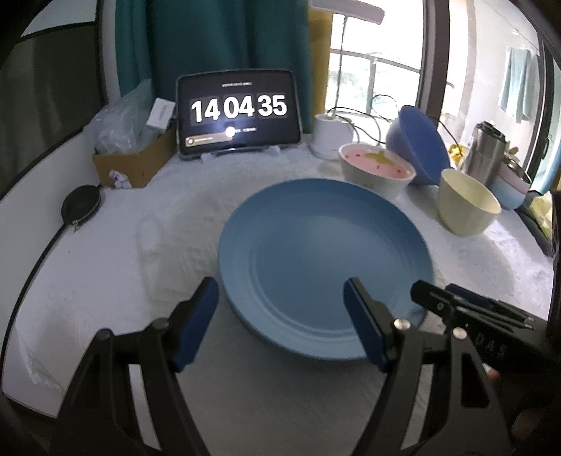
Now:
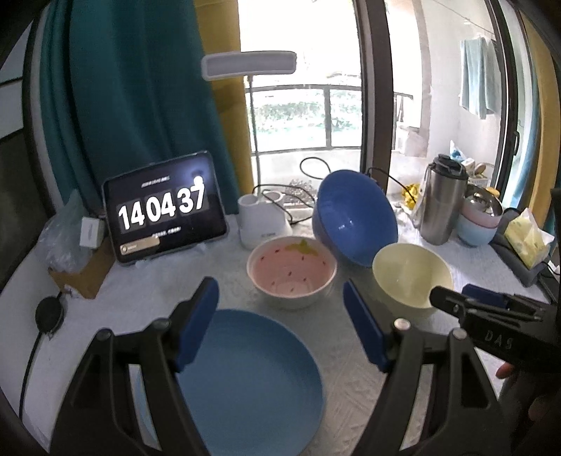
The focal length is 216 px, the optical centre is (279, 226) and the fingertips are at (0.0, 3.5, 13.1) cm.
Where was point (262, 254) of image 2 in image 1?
[346, 153]
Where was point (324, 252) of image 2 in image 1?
[400, 162]
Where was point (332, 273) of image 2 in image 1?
[410, 174]
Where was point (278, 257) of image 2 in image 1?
[359, 161]
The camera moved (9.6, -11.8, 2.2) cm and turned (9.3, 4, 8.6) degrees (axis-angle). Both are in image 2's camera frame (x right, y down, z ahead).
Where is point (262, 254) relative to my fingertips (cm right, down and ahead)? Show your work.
Match in image 1: (346, 153)
Lens distortion: too large to triangulate
Depth ~ 31.7 cm
Right of the camera = (x - centre x) * depth / focal length = (262 - 279) * 31.7 / 216 = -2.5 cm
Down from the camera = (y - centre y) * depth / focal length = (254 - 226) * 31.7 / 216 = 4.1 cm
From the fingertips = (right, down, depth) - fingertips = (-2.5, 4.1, 31.7) - (0.0, 3.5, 13.1) = (-2.5, 0.6, 18.6) cm
Is that point where the fingertips would close? no
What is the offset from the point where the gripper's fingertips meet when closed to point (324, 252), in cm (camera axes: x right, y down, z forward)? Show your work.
Match in image 1: (400, 162)
Lens distortion: too large to triangulate
Depth ~ 30.4 cm
Right of the camera ~ 6.5 cm
Down from the camera ~ 3.8 cm
From the fingertips = (right, down, depth) - fingertips = (6.5, 3.8, 30.4) - (0.0, 3.5, 13.1) = (6.5, 0.3, 17.3) cm
Is that point where the fingertips would close? no
